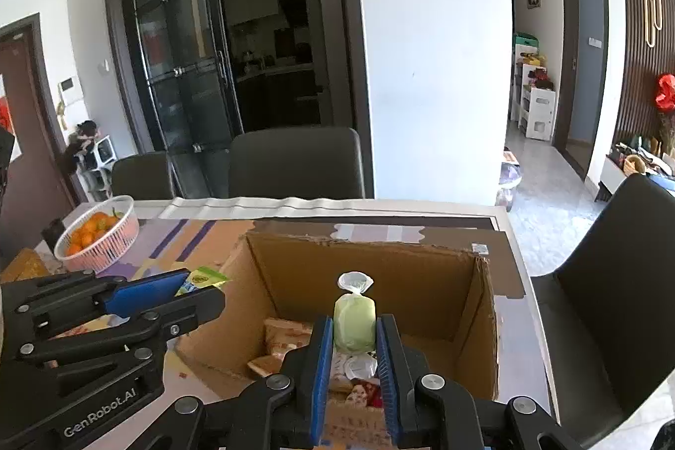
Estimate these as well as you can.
1. How wide is the pale green twist-wrapped candy, so I know how far to open the claw?
a. 0.043 m
b. 0.017 m
c. 0.027 m
b
2. Which is farther away in this picture, the tall brown cardboard box or the pale green twist-wrapped candy?
a. the tall brown cardboard box
b. the pale green twist-wrapped candy
a
